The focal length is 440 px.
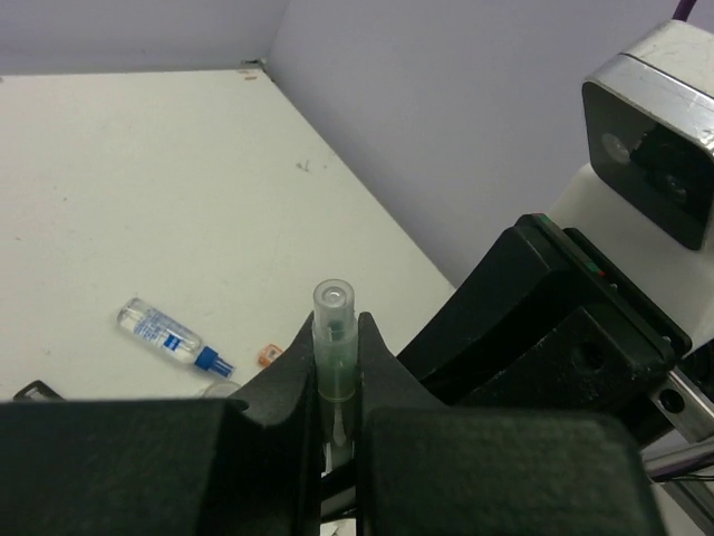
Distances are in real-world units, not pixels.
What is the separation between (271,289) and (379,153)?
1.260 feet

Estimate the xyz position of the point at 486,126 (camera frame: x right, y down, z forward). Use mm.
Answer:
(196, -230, 690)

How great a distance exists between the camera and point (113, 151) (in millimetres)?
583

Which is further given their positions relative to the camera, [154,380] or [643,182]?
[154,380]

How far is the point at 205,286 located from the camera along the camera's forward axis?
0.53 metres

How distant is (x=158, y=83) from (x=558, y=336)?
0.78 m

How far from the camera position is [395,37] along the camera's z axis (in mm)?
732

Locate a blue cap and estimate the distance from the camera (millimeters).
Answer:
(209, 360), 459 millimeters

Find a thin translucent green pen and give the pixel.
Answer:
[334, 334]

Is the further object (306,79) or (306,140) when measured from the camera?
(306,79)

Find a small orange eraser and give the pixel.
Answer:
[266, 357]

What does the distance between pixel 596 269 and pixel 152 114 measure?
701 millimetres

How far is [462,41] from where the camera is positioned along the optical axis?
0.67 metres

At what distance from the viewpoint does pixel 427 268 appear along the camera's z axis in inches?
30.28

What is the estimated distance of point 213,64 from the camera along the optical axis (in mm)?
830

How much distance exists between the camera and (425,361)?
140 millimetres

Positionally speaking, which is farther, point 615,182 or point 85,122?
point 85,122

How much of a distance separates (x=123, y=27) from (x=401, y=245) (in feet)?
1.83

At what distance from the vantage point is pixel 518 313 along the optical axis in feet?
0.42

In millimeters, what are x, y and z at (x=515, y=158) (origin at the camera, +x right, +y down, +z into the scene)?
(238, -177, 678)
